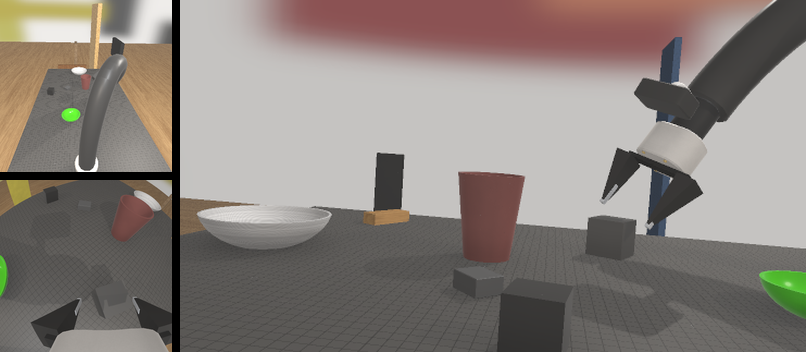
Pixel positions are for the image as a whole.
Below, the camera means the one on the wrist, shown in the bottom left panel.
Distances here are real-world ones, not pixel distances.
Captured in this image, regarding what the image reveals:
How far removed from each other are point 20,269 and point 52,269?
0.076m

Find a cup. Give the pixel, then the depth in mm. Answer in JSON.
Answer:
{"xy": [129, 218], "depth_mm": 155}

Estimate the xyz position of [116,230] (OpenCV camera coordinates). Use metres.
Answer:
(0.068, -0.081, 0.206)

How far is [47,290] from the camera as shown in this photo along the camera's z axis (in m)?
0.178

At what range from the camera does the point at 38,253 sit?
0.663ft

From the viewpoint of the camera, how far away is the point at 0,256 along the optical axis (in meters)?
0.162

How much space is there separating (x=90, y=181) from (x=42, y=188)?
5.586 feet

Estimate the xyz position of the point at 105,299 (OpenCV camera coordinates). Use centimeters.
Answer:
(2.6, 4.8, 13.5)

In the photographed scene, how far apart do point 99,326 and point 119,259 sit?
14.7cm

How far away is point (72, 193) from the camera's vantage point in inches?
11.59

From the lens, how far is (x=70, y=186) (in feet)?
1.031

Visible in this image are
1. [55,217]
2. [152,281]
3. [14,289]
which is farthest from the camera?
[55,217]

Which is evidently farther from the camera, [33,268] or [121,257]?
[121,257]

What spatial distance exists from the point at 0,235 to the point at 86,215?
26.6 cm

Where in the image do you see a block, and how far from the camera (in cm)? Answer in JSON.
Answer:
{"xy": [51, 194], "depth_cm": 23.9}

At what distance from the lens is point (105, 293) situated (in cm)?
13.8

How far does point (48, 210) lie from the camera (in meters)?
0.250

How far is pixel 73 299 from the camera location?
0.581ft

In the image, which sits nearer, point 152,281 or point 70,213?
point 152,281
